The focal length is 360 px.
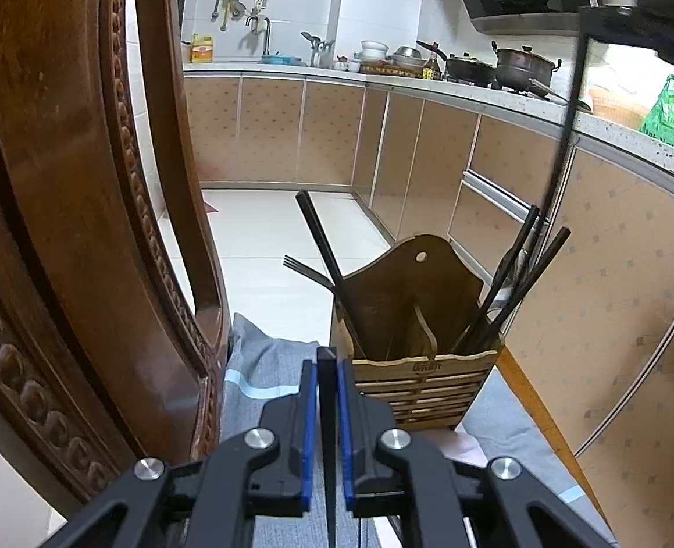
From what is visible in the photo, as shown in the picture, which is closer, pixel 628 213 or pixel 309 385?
pixel 309 385

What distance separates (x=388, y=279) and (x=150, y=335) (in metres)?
0.197

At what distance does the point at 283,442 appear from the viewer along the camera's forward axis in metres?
0.076

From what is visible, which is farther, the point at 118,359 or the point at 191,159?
the point at 191,159

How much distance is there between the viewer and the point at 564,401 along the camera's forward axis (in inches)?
26.85

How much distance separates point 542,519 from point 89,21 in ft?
0.804

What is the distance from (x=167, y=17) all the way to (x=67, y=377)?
26.7cm

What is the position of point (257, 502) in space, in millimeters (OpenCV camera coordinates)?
(-16, 47, 61)

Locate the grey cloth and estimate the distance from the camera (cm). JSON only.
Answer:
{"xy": [267, 369], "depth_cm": 41.0}

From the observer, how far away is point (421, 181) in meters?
1.391

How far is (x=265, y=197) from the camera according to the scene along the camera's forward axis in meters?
2.097

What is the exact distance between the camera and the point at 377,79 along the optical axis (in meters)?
1.775

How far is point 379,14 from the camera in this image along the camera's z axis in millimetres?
1871

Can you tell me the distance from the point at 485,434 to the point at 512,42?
1867 mm

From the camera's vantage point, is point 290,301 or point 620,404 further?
point 290,301

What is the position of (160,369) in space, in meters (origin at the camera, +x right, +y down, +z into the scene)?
(-0.103, 0.056, 0.185)

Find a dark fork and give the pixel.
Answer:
(305,270)

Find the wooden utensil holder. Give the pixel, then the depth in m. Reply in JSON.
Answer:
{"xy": [421, 387], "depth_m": 0.297}

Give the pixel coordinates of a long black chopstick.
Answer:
(566, 131)

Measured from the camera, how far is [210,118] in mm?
1888

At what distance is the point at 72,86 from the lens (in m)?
0.107
